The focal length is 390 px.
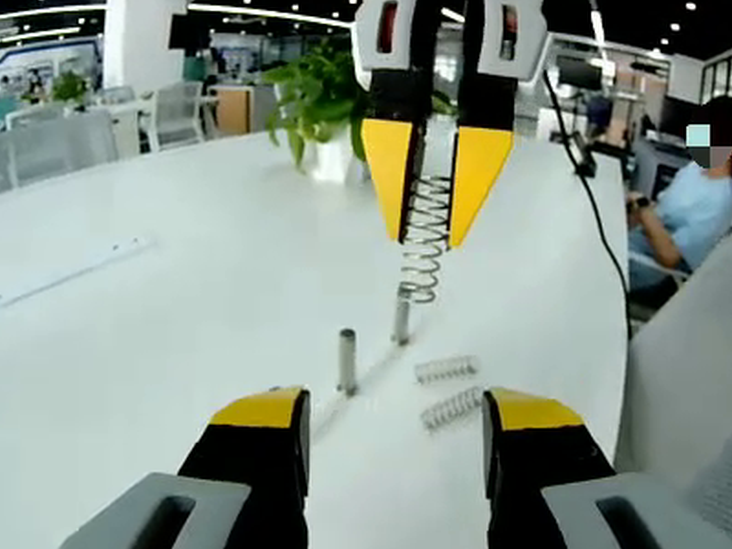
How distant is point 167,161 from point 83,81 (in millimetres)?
2545

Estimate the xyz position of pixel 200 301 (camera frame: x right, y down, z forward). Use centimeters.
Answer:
(-17.5, 3.2, 38.5)

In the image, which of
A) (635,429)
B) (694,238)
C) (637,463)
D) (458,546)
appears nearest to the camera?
(458,546)

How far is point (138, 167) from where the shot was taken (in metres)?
0.83

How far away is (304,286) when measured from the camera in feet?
1.40

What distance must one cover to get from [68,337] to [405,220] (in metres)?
0.36

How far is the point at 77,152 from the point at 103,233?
58.4 cm

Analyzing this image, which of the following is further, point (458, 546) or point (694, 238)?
point (694, 238)

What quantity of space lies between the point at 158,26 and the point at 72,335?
6.03m

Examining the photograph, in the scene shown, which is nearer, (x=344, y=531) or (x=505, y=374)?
(x=344, y=531)

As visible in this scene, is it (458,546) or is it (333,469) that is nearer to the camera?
(458,546)

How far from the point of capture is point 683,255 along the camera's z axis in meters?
0.82

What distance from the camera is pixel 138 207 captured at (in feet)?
1.97

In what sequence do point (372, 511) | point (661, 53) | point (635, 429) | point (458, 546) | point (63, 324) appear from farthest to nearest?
point (661, 53)
point (63, 324)
point (635, 429)
point (372, 511)
point (458, 546)

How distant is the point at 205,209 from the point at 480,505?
1.921 ft

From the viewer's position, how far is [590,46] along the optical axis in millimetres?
4491

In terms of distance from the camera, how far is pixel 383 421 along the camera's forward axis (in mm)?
271

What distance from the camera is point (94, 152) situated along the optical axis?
2.852 ft

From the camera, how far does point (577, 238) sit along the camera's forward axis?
58.7cm

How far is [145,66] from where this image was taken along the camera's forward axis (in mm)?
4370

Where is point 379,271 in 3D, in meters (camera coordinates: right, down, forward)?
(0.016, -0.003, 0.465)

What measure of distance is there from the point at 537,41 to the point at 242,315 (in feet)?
1.12

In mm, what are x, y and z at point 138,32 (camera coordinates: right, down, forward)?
(-3374, -3326, 4042)
